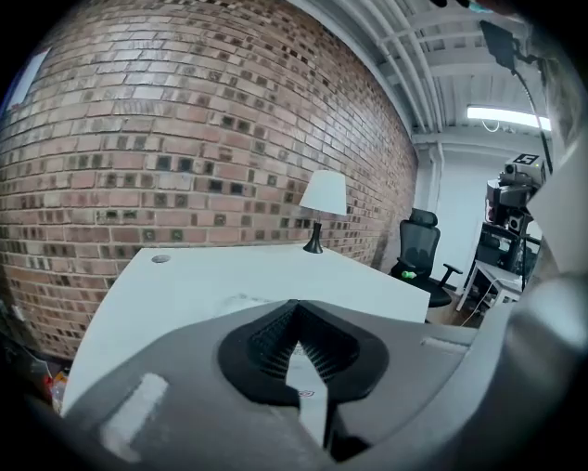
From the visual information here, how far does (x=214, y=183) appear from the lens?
1.433 ft

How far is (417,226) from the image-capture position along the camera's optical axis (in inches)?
45.37

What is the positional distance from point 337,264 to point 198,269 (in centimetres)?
48.1

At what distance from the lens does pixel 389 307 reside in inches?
11.61

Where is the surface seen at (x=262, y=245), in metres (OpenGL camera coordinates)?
(-0.139, -0.046, -0.616)

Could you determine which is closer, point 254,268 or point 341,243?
point 254,268

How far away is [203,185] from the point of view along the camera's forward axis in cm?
41.6

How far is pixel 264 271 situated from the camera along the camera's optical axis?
0.400 meters

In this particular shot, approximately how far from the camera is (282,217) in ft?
2.096

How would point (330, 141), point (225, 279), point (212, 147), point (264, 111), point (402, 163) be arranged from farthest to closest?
1. point (402, 163)
2. point (330, 141)
3. point (264, 111)
4. point (212, 147)
5. point (225, 279)

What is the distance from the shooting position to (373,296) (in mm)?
343

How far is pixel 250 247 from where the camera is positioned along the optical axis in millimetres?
568

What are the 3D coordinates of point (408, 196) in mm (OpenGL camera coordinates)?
(1884, 634, -1877)

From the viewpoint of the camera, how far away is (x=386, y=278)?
0.462 m

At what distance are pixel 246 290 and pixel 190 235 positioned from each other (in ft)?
1.043

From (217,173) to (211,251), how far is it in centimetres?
27.8

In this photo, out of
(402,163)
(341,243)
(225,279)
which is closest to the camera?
(225,279)

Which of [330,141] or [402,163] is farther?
[402,163]

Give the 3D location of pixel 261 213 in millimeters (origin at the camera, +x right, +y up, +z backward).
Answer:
(-138, 93, -572)

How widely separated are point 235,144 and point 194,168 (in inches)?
6.66

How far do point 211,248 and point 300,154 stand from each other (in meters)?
0.560

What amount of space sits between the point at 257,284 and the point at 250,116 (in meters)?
0.591

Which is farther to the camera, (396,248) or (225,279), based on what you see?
(396,248)
